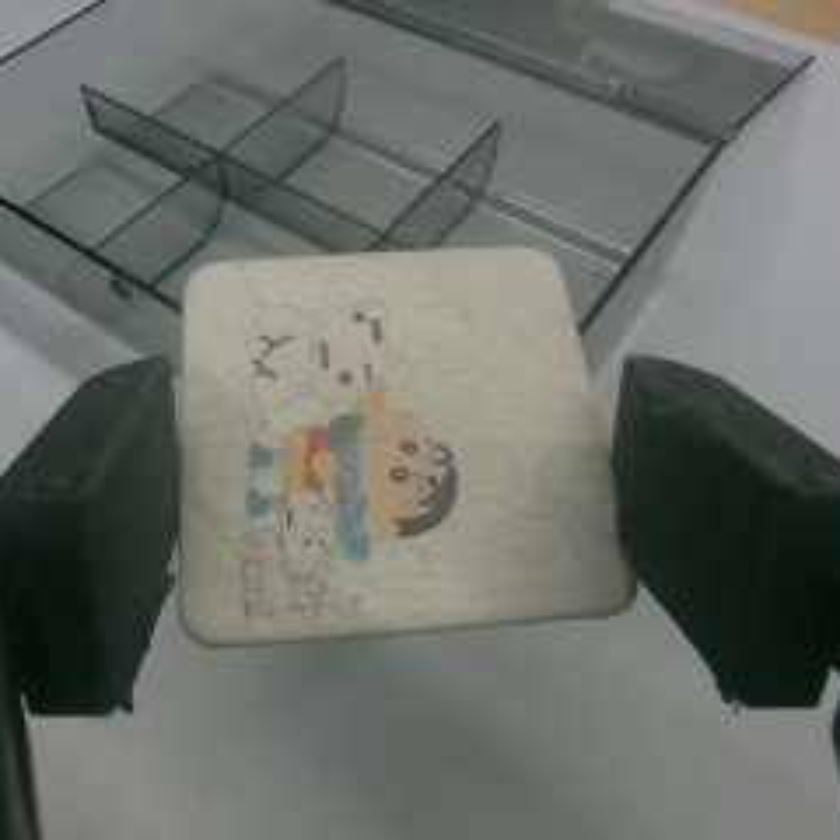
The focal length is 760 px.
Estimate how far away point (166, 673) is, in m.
0.16
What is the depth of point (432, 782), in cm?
15.1
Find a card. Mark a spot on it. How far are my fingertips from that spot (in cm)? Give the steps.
Where the fingertips would meet: at (402, 463), depth ≈ 11.2 cm
Card: at (477, 330), depth ≈ 9.8 cm
Forward = object depth − fingertip depth = 9.8 − 11.2 = -1.4 cm
Right of the fingertips ≈ 0.9 cm
Down from the fingertips ≈ -1.8 cm
Straight-line distance = √(forward² + right² + down²) = √((-1.4)² + 0.9² + (-1.8)²) = 2.5 cm
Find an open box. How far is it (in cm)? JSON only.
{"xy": [302, 141], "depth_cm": 25.1}
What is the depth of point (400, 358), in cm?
9.6
